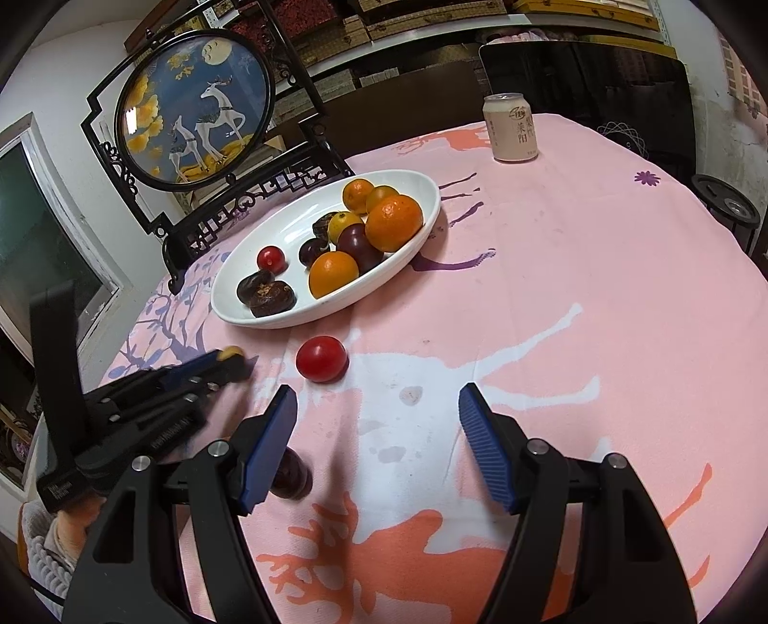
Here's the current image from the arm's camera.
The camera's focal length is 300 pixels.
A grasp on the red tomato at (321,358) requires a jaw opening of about 3.4 centimeters.
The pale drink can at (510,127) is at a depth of 28.6 centimeters.
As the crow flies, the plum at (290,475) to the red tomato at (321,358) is 7.4 centimeters.
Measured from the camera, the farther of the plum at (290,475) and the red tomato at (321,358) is the red tomato.
